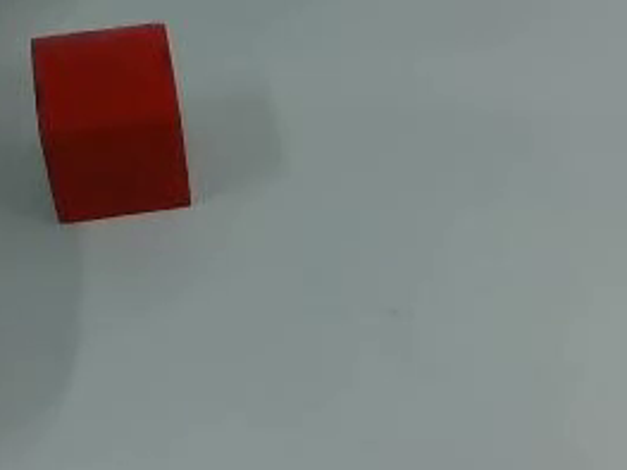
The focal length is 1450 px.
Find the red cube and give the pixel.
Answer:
[108,122]

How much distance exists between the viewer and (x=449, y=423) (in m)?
0.464

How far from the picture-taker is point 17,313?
0.498 meters

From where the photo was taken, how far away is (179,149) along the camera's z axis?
1.665 feet

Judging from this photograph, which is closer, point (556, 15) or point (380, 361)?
point (380, 361)

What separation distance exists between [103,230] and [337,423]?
12.0 centimetres

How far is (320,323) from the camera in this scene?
49.2 centimetres

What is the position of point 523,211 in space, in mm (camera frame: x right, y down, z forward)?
(75, -8, 525)

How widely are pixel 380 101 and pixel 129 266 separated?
12.2cm

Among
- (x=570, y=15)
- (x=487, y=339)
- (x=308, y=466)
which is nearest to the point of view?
(x=308, y=466)

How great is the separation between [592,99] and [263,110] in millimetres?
125

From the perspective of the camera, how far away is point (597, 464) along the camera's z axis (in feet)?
1.486

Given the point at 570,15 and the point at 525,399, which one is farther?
the point at 570,15

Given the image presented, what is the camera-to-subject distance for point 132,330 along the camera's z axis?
0.491 meters

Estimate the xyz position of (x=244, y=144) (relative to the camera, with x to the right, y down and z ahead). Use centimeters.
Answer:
(-2.6, -3.4, 55.0)

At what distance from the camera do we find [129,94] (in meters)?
0.497

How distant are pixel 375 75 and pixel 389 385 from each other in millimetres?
150

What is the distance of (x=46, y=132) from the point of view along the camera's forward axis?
489 mm
